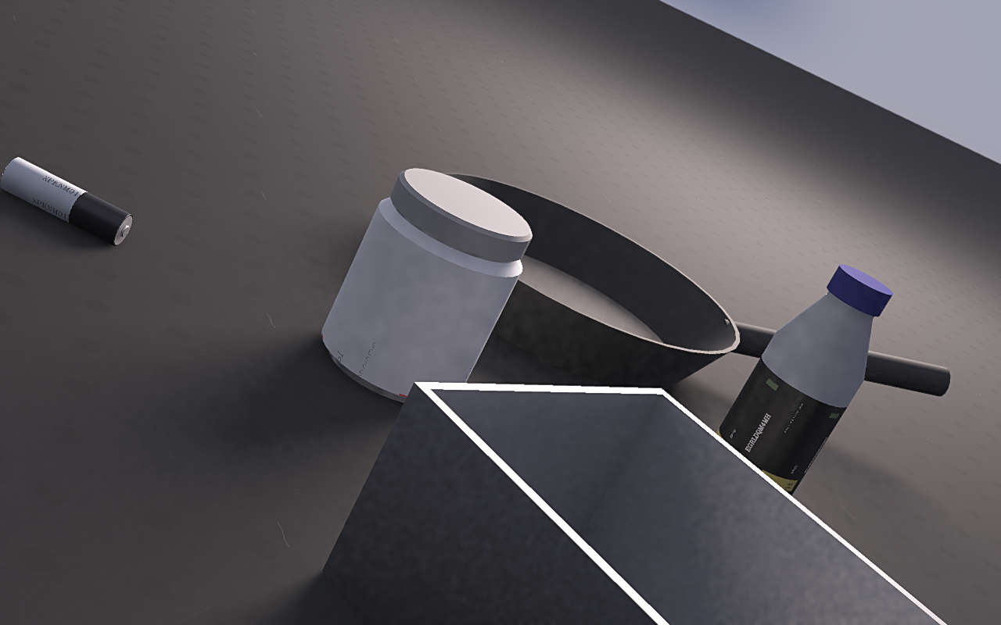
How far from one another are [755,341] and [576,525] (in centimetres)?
34.9

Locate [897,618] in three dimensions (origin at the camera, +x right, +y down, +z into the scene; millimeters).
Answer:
(149, 115, 465)

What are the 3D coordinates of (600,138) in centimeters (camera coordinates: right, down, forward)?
(12.6, -21.9, 156.5)

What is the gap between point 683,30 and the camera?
413.8 cm

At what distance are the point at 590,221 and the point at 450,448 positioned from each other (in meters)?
0.55

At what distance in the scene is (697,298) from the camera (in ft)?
2.98

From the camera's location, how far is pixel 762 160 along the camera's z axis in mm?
2081

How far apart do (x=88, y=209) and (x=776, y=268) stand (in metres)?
0.87

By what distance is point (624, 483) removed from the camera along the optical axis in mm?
553

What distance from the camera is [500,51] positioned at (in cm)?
185.0

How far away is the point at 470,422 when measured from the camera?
0.46m

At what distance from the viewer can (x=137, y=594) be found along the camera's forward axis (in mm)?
405

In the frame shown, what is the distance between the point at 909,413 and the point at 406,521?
718 millimetres

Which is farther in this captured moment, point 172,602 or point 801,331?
point 801,331

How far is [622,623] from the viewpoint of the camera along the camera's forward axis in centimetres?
37.0

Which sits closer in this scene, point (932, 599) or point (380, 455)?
point (380, 455)

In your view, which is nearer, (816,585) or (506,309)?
(816,585)

